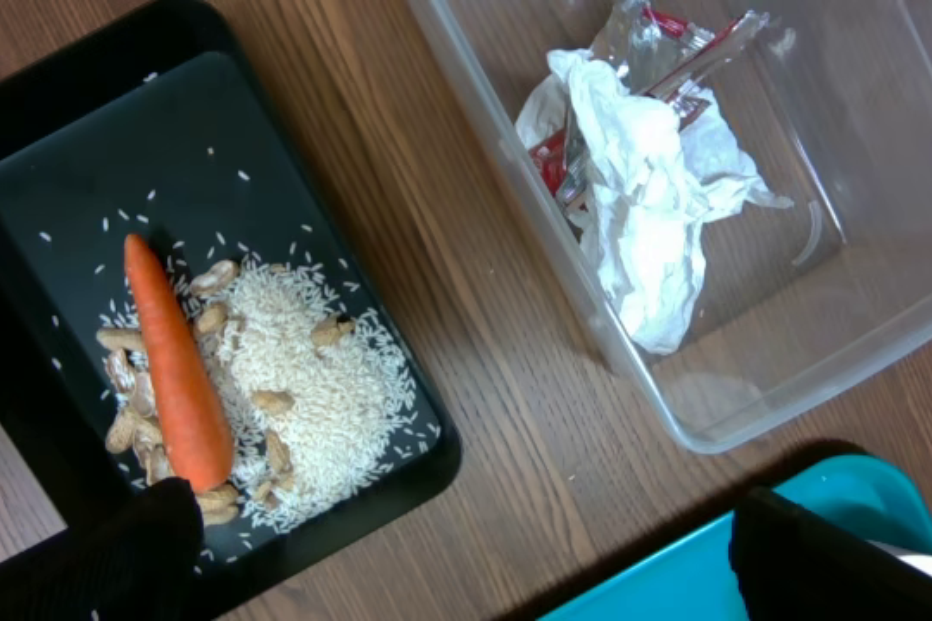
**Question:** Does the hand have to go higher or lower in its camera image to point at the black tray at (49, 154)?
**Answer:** up

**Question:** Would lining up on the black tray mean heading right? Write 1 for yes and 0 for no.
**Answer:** 0

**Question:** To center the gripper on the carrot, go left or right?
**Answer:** left

